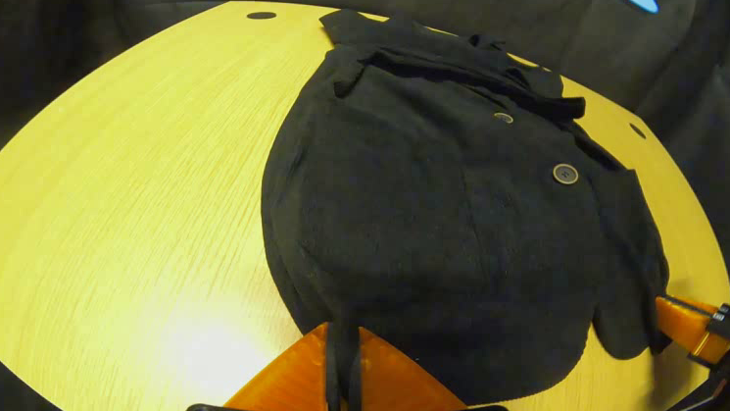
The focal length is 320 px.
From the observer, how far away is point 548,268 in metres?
0.160

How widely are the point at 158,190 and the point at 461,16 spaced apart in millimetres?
678

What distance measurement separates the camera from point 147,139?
0.189 m

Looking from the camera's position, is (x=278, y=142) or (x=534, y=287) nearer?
(x=534, y=287)

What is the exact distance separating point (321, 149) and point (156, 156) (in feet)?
0.394

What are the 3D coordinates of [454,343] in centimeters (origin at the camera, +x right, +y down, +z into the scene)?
(4.3, 7.5, 13.1)

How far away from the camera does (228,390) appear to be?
103mm

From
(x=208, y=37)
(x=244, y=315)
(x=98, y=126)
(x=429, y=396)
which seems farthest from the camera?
(x=208, y=37)

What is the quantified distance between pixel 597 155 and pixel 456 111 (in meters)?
0.171

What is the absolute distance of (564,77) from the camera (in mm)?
526

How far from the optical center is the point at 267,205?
0.551 feet

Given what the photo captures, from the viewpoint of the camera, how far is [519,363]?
126mm

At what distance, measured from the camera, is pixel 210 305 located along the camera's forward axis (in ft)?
0.422

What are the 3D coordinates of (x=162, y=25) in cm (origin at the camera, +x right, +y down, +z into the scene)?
(-48.6, -50.2, 51.2)

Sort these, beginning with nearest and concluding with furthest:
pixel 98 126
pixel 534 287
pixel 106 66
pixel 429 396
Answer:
pixel 429 396 → pixel 534 287 → pixel 98 126 → pixel 106 66

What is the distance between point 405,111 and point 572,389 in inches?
10.36

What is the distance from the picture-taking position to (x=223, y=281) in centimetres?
13.9

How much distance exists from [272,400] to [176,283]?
0.092 m

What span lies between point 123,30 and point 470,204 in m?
0.911

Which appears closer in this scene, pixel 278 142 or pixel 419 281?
pixel 419 281

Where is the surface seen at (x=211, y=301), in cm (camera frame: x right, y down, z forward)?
(-7.4, 5.3, 13.0)

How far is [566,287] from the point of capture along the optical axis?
0.155m

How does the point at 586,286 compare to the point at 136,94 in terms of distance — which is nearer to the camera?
the point at 586,286
